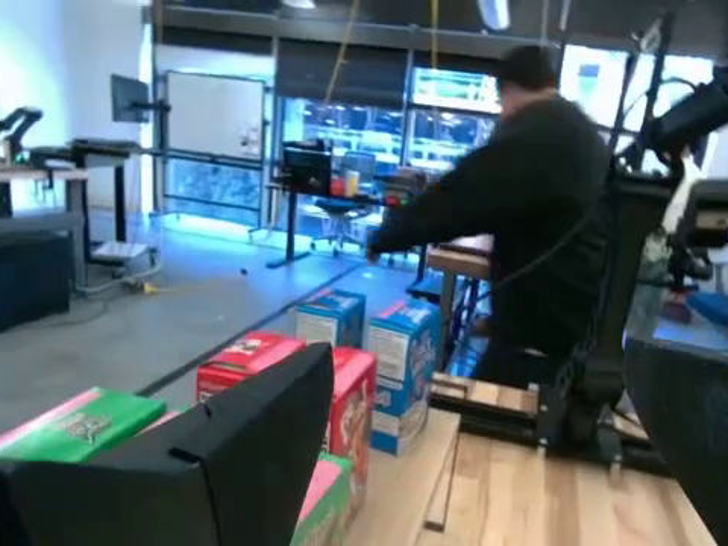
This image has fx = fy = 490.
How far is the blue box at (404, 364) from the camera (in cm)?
45.4
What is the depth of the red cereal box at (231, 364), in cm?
33.8
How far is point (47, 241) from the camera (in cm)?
277.2
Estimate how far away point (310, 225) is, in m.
4.538
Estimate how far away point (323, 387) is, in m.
0.100
